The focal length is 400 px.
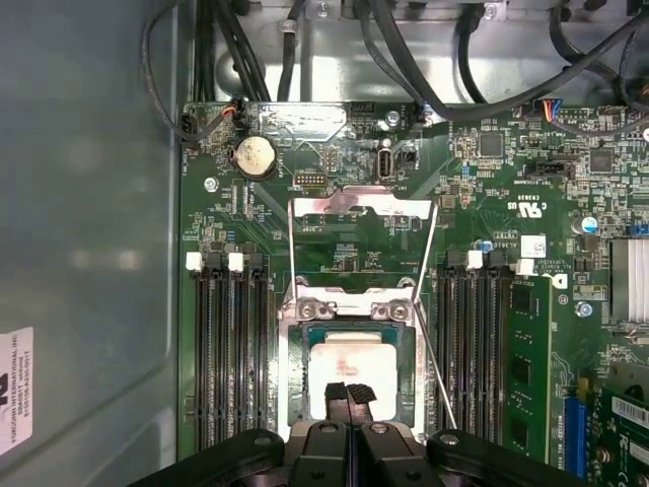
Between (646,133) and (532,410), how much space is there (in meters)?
0.156

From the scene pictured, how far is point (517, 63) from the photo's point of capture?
0.224 meters

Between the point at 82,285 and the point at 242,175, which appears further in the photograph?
the point at 242,175

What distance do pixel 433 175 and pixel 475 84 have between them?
55 millimetres

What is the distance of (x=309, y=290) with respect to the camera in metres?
0.208

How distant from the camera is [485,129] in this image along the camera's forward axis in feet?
0.690

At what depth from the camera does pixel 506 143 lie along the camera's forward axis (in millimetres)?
210

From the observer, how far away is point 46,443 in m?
0.114

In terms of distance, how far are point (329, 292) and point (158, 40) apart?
5.75 inches

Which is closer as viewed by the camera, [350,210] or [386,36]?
[386,36]

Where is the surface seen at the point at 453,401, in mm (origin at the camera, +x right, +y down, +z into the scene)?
(68, 79, 206)

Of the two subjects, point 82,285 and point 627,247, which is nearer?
point 82,285

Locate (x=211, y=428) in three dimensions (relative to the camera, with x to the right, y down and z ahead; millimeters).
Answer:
(-57, 93, 207)

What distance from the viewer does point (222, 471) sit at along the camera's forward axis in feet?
0.304

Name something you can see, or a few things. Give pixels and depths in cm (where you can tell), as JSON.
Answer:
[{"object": "thin wire locking lever", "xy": [436, 365]}, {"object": "grey case wall", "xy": [92, 223], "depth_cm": 13.7}, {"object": "cpu cover", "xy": [361, 207]}]

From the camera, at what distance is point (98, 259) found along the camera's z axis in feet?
0.461

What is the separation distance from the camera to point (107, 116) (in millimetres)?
144

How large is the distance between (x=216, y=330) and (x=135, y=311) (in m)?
0.049
